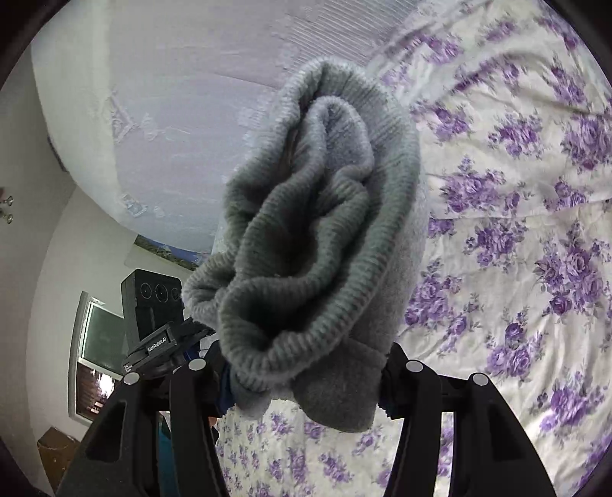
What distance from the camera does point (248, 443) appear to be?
0.437 meters

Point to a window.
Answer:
(95,363)

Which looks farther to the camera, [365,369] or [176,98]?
[176,98]

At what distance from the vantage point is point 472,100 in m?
0.152

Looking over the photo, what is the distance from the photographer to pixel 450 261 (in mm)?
217

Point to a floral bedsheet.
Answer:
(516, 237)

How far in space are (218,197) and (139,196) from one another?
36.9cm

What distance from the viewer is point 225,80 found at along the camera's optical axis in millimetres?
318

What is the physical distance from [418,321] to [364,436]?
6.03 inches

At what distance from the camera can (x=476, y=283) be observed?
181 millimetres

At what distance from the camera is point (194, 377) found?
0.069 m

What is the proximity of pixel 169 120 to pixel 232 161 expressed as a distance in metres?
0.200

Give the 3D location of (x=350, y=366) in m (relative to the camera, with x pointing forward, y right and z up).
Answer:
(0.081, 0.016, -0.040)

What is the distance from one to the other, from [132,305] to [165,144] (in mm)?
496

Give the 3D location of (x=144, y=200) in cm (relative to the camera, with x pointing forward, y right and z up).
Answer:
(74.1, -63.7, 23.2)

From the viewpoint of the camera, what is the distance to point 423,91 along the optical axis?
18.6 centimetres

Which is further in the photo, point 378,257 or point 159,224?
point 159,224

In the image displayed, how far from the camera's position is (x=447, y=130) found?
0.196 m

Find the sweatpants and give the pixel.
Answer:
(322,214)

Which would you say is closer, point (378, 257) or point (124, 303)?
point (378, 257)
